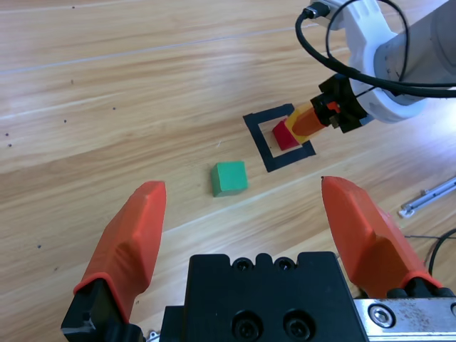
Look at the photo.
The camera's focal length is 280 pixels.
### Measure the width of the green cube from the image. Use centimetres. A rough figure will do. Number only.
6

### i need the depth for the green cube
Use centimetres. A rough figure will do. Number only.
38

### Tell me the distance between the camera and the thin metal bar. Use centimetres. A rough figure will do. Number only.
51

